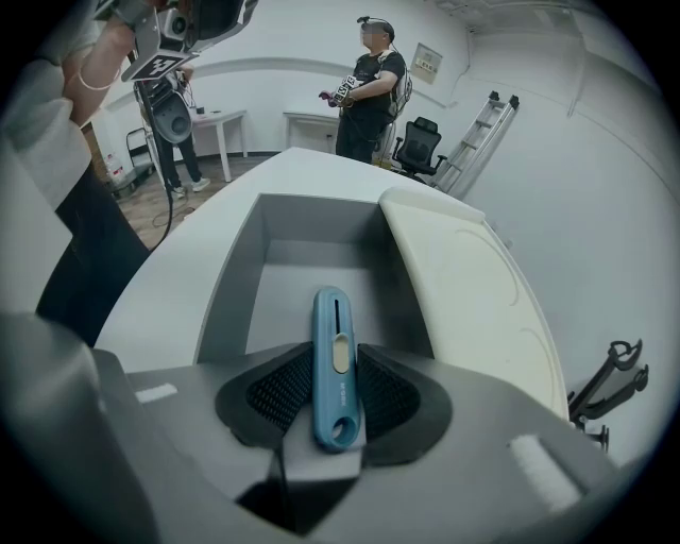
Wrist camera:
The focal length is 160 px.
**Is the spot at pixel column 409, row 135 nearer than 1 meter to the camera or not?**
No.

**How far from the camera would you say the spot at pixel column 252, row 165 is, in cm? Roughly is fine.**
Approx. 171 centimeters.

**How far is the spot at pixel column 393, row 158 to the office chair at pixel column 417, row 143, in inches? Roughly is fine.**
Approx. 18 inches.

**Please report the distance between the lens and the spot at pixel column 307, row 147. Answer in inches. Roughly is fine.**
Approx. 77 inches.

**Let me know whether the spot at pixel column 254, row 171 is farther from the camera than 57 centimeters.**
No.

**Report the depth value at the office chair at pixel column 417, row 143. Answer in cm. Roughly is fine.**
Approx. 160 centimeters.

